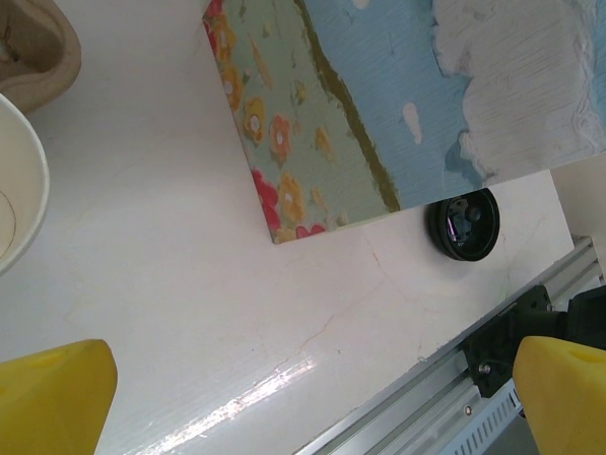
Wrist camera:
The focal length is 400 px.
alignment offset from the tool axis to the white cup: 136 millimetres to the left, then 13 millimetres up.
